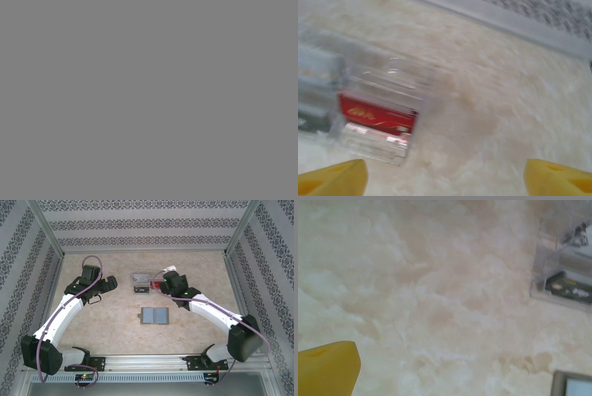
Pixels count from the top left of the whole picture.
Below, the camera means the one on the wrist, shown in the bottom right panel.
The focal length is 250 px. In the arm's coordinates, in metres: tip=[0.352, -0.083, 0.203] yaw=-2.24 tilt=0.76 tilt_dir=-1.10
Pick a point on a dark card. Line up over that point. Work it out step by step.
Dark card: at (576, 287)
Going straight down, the gripper lands at: (417, 333)
Error right in the image ≈ 0.180 m
Error up in the image ≈ 0.053 m
Image right, in the arm's axes = (cos(yaw), sin(yaw)) = (cos(-2.24), sin(-2.24)) = (-0.620, -0.784)
Image up, in the arm's axes = (-sin(yaw), cos(yaw)) = (0.784, -0.620)
Move = error right * image right + error up * image up = 0.180 * (-0.620, -0.784) + 0.053 * (0.784, -0.620) = (-0.070, -0.174) m
Goal = tip + move = (0.352, -0.083) + (-0.070, -0.174) = (0.282, -0.257) m
Distance to move = sqrt((-0.070)^2 + (-0.174)^2) = 0.188 m
Lined up to begin with (within 0.02 m)? 0.188 >= 0.02, so no
